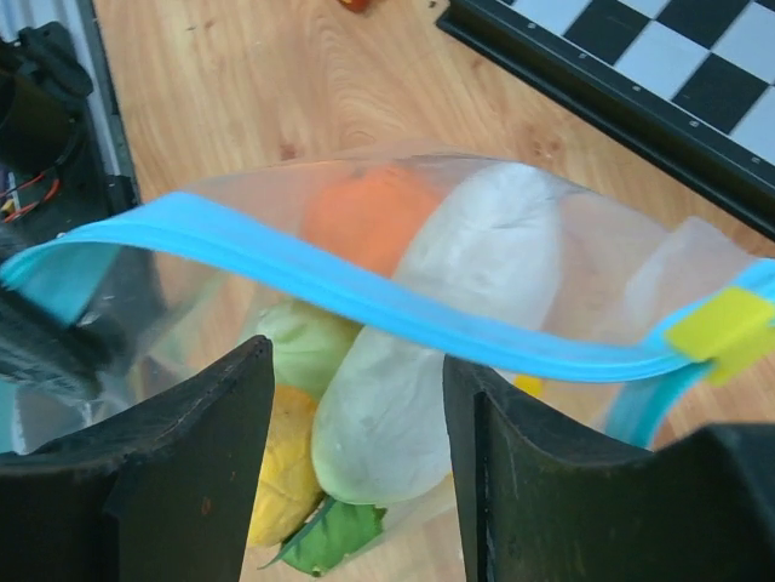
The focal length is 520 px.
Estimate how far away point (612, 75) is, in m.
0.288
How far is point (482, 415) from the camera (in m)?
0.093
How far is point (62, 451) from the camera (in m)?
0.070
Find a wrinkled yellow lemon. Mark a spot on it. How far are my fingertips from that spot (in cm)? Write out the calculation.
Where the fingertips would meet: pixel (356, 351), depth ≈ 14.9 cm
Wrinkled yellow lemon: pixel (287, 494), depth ≈ 18.7 cm
Ahead = object depth − fingertip depth = 18.7 − 14.9 = 3.8 cm
Right of the fingertips ≈ -2.6 cm
Down from the fingertips ≈ 5.6 cm
Straight-line distance = √(ahead² + right² + down²) = √(3.8² + (-2.6)² + 5.6²) = 7.2 cm
